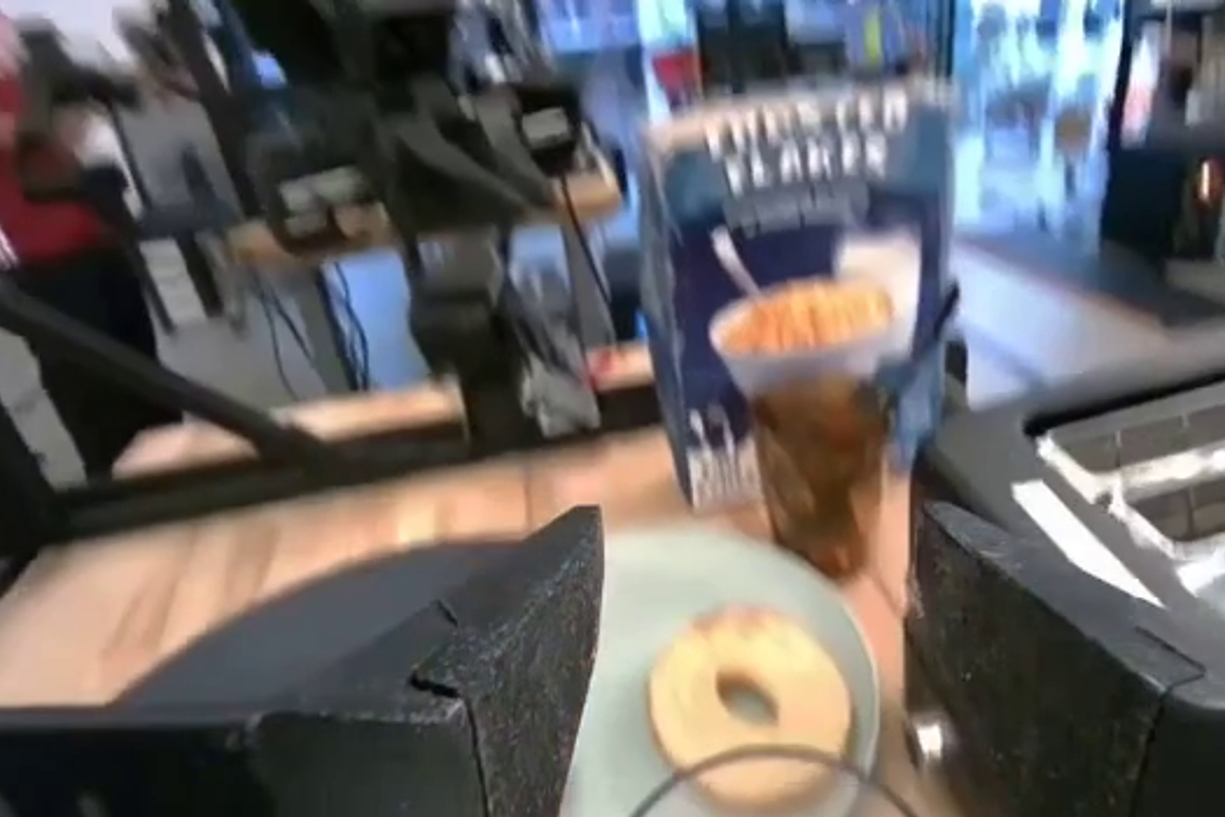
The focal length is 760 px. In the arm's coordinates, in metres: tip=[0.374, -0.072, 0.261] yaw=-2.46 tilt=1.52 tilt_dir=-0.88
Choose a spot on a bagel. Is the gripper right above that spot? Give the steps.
Bagel: pixel (752, 685)
Going straight down, the gripper lands: below the image
Gap right in the image ≈ -0.004 m
Gap up in the image ≈ 0.214 m
Image right, in the arm's axes = (cos(yaw), sin(yaw)) = (cos(-2.46), sin(-2.46)) = (-0.777, -0.630)
Image up, in the arm's axes = (-sin(yaw), cos(yaw)) = (0.630, -0.777)
Move = gap right × image right + gap up × image up = -0.004 × (-0.777, -0.630) + 0.214 × (0.630, -0.777) = (0.138, -0.164) m
Target = tip + move = (0.374, -0.072) + (0.138, -0.164) = (0.512, -0.236) m
Length of the move = √(0.138² + (-0.164)²) = 0.214 m
Lined up (within 0.02 m)? 0.214 ≥ 0.02, so no
